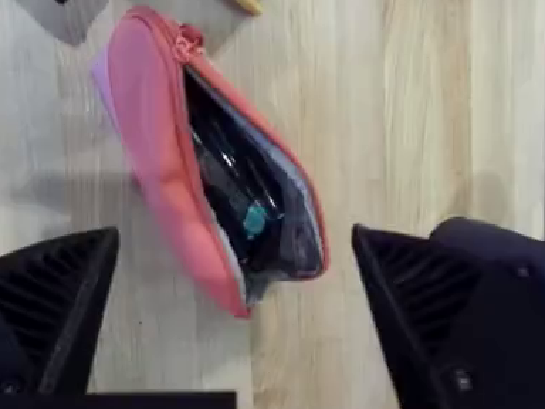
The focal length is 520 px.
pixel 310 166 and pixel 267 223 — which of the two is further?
pixel 310 166

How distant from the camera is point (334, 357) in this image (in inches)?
18.86

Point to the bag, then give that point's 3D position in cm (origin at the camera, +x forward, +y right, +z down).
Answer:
(210, 165), at (39.3, -4.7, -3.0)

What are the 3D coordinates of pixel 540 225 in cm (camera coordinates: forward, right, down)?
(54.4, 26.6, 2.0)

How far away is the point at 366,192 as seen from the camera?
1.549ft

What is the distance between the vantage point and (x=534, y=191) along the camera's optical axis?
537 millimetres

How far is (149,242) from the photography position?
410 mm

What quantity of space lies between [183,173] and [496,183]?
33.0 cm

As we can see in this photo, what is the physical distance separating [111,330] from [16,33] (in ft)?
0.775

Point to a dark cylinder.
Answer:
[507,259]

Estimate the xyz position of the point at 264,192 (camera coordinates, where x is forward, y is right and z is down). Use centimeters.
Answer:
(40.7, -0.7, -0.9)

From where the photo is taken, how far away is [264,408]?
0.461 metres

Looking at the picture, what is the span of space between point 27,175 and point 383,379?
364 millimetres

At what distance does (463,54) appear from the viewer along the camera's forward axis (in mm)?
491

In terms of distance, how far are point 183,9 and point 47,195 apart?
0.178 metres

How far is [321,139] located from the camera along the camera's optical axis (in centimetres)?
45.2

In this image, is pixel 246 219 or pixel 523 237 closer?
pixel 246 219

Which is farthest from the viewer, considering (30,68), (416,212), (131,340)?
(416,212)

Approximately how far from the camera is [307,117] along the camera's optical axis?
44.5 centimetres
